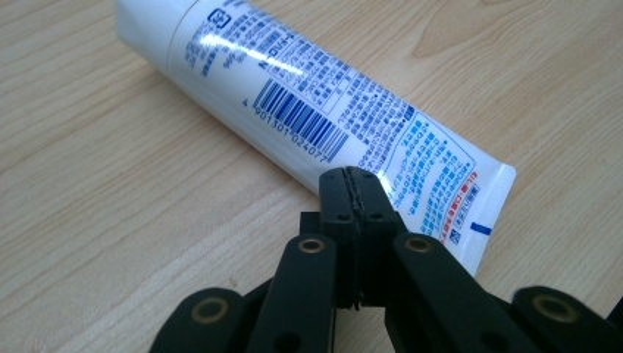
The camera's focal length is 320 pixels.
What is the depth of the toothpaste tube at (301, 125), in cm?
11.6
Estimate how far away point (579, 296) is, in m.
0.12
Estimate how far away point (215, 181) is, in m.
0.12
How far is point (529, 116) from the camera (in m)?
0.15
